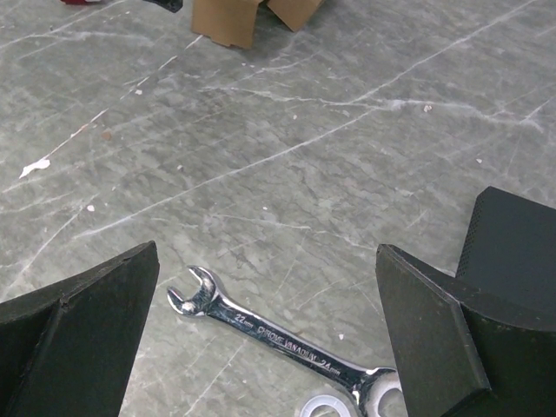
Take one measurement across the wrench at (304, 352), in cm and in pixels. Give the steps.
Actual span ~ 17.4 cm
Edges: (194, 294), (383, 395)
Apparent span = sqrt((383 - 194)**2 + (395 - 294)**2) = 214 px
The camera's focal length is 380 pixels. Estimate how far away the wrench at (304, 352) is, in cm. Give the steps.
Depth = focal length * actual span / apparent span = 380 * 17.4 / 214 = 30.9 cm
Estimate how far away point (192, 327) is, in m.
0.324
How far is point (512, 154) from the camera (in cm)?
37.6
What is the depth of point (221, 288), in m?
0.335
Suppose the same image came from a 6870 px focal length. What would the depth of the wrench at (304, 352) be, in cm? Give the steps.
Depth = focal length * actual span / apparent span = 6870 * 17.4 / 214 = 558.6 cm
